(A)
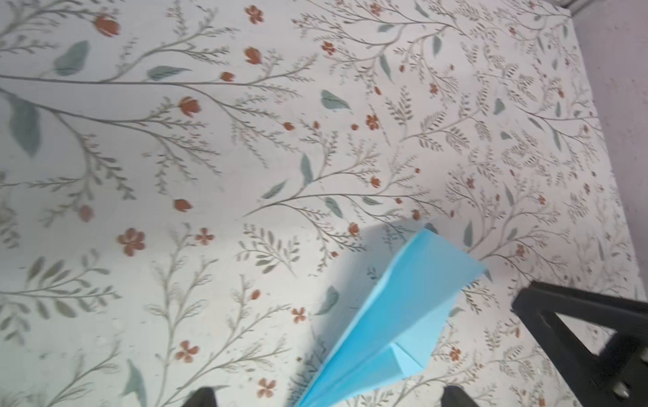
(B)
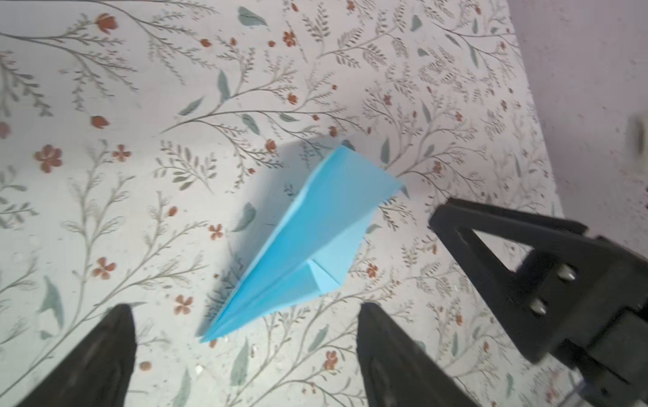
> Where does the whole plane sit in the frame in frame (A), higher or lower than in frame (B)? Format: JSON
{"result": "lower"}
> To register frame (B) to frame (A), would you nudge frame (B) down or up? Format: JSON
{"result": "down"}
